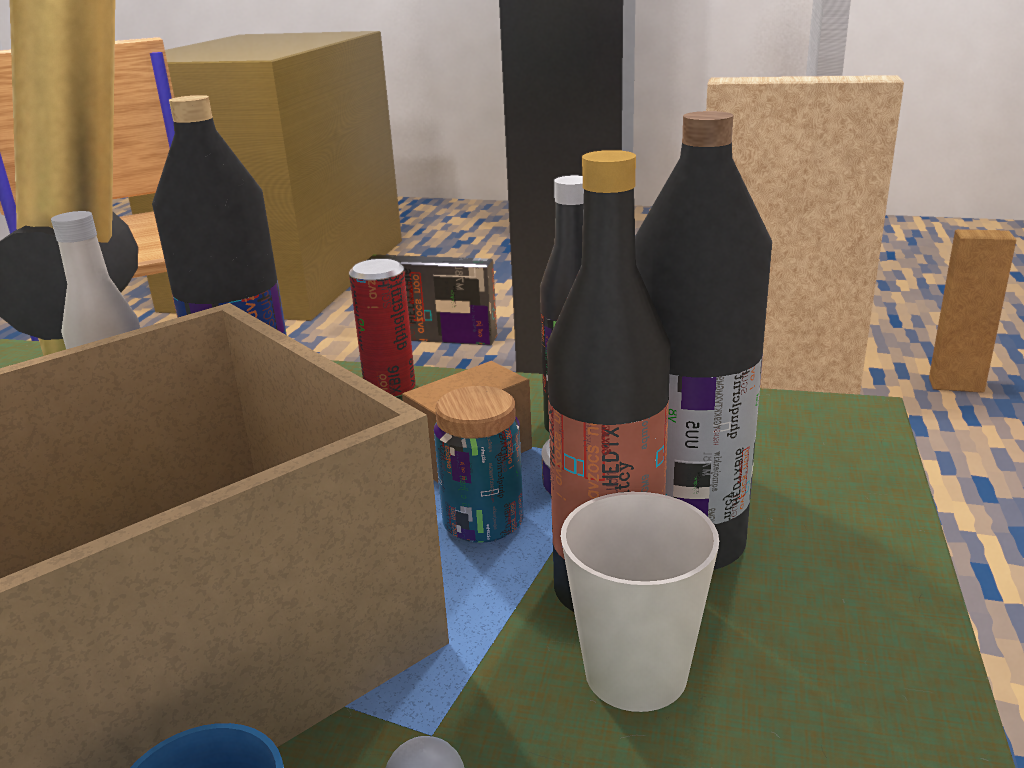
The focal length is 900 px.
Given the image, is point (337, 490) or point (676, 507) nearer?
point (337, 490)

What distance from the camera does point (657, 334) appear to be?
535 millimetres

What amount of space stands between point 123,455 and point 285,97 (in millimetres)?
2046

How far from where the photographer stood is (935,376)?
215.1 cm

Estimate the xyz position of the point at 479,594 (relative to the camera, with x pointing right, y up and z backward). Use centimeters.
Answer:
(-2.3, -14.8, -63.5)

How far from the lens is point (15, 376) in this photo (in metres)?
0.60

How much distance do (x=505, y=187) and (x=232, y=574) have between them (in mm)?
3559

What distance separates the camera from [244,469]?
29.12 inches

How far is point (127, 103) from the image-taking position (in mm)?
2069

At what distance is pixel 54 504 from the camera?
645 mm

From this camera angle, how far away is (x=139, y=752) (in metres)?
0.46

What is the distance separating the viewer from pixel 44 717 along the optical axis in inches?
16.51

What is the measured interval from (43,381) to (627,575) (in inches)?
16.25

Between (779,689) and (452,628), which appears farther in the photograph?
(452,628)

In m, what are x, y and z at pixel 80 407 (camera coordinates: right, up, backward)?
(-0.304, -0.017, -0.636)

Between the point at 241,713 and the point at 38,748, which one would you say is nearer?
the point at 38,748

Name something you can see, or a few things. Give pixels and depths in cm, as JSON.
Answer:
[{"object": "jar", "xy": [479, 463], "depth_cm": 65.1}, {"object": "bottle", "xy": [709, 323], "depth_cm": 56.2}]

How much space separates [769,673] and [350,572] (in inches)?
10.38
